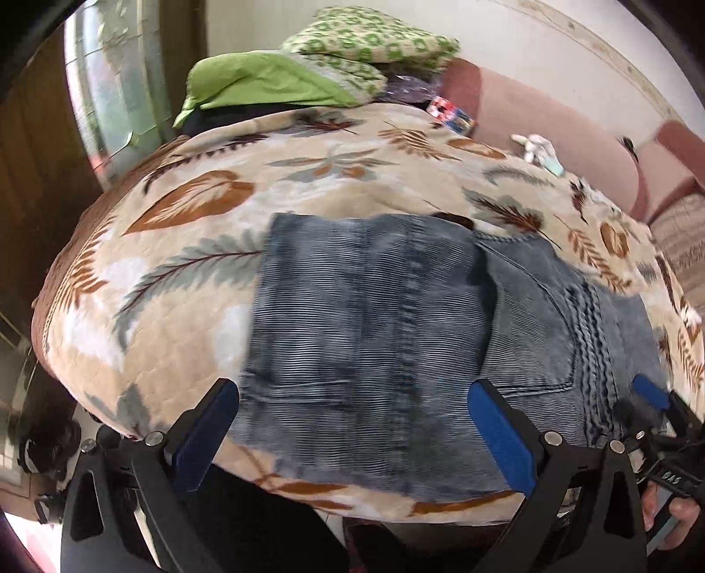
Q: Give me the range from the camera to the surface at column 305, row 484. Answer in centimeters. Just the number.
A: 15
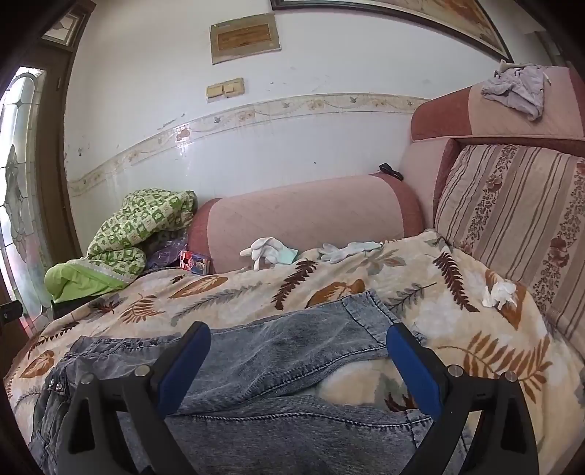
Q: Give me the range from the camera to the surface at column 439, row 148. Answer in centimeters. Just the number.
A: 63
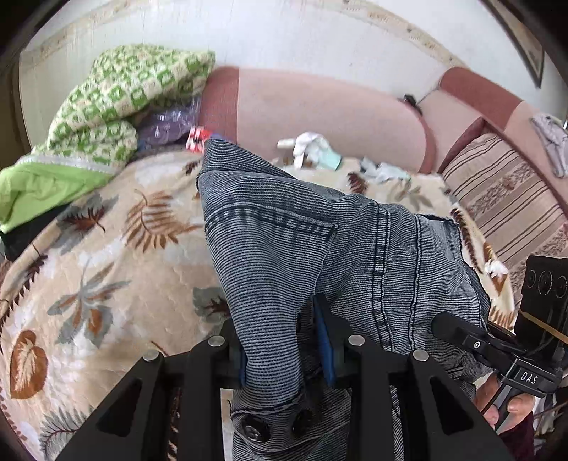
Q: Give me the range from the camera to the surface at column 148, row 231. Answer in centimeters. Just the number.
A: 30
